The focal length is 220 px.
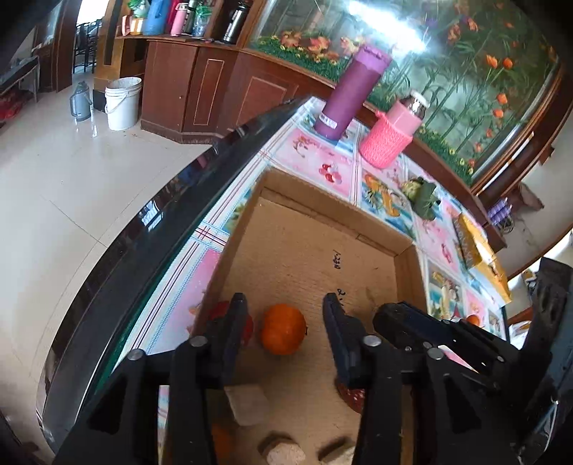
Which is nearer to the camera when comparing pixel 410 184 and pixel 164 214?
pixel 164 214

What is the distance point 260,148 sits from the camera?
0.284 m

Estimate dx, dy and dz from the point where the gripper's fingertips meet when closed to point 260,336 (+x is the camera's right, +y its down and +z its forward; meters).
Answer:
(-0.018, 0.037, 0.023)

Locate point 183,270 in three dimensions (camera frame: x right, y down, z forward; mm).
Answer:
(-81, 23, 162)

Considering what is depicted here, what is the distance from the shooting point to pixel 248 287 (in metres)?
0.174

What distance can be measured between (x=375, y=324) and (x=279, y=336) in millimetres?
72

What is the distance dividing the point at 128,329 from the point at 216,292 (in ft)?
0.247

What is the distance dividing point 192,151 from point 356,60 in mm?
1312

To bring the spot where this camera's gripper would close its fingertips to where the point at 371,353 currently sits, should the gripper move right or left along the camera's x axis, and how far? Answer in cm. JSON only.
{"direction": "right", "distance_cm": 3.2}

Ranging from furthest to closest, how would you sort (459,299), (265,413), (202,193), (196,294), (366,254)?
(459,299)
(366,254)
(202,193)
(196,294)
(265,413)

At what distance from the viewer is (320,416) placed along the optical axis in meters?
0.131

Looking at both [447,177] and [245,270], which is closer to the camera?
[245,270]

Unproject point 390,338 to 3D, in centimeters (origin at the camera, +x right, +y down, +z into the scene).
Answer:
(7.3, 6.8, 13.1)

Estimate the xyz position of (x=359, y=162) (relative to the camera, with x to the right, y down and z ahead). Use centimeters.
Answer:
(14.7, -15.6, 40.0)

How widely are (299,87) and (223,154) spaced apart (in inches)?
42.80

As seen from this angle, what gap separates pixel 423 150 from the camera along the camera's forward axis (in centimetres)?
105.2

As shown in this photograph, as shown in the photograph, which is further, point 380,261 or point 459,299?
point 459,299

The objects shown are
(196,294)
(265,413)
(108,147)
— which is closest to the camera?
(265,413)

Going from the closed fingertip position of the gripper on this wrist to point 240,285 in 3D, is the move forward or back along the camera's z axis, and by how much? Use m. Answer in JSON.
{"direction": "forward", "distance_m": 0.042}

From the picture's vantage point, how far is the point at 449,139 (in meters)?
1.023

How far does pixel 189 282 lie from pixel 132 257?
54 millimetres

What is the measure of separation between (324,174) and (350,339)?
0.916ft

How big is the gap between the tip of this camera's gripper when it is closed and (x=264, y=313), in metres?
0.045

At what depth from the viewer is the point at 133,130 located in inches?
47.93

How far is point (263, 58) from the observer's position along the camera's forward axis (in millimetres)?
922

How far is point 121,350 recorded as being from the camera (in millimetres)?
108

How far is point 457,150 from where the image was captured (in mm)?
1046
